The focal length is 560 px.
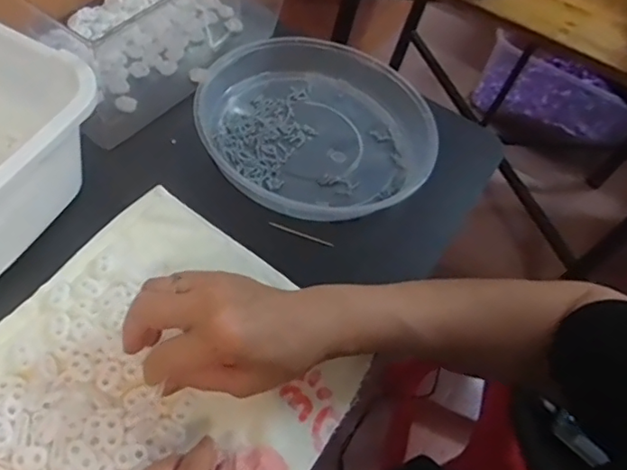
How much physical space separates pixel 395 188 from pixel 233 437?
0.291 metres

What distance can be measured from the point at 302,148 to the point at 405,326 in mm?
240

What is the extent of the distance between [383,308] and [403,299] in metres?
0.020

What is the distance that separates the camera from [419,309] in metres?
0.411

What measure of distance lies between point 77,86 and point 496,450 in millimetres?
702

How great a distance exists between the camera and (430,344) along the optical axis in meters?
0.408

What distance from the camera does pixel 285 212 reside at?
515mm

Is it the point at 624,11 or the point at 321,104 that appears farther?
the point at 624,11

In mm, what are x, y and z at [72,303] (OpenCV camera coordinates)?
(-187, 53, 417)

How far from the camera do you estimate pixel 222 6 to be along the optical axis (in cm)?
67.4

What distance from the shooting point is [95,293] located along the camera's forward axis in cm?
42.5

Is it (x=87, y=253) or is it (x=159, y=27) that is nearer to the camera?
(x=87, y=253)

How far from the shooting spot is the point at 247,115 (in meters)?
0.574

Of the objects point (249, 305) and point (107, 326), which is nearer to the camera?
point (249, 305)

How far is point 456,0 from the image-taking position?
0.842m

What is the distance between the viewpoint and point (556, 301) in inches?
17.26

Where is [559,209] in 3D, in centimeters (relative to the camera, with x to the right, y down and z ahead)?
(75.5, -8.7, 190.3)

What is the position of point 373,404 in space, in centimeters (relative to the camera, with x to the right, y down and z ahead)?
(11.3, 34.4, 121.6)

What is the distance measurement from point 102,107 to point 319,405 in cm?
34.8

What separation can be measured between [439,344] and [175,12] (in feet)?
1.576

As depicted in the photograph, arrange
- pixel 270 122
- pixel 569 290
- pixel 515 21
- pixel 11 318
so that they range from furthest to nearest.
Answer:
pixel 515 21, pixel 270 122, pixel 569 290, pixel 11 318

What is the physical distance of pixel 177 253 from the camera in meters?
0.462

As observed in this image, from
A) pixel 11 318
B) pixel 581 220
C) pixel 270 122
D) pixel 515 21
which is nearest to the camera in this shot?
pixel 11 318
